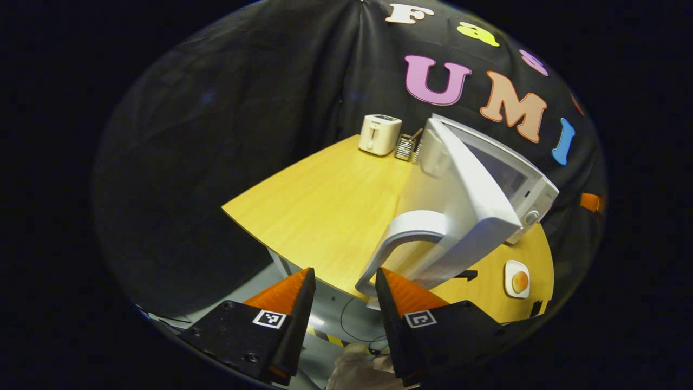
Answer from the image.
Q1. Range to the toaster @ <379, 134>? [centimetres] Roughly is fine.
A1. about 58 centimetres

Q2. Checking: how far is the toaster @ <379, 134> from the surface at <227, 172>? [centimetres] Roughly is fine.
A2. about 56 centimetres

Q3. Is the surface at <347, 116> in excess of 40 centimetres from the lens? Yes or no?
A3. yes

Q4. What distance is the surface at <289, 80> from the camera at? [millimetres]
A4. about 478 millimetres

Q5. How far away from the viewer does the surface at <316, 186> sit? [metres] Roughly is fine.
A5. about 0.43 metres

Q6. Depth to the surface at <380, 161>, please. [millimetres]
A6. about 613 millimetres

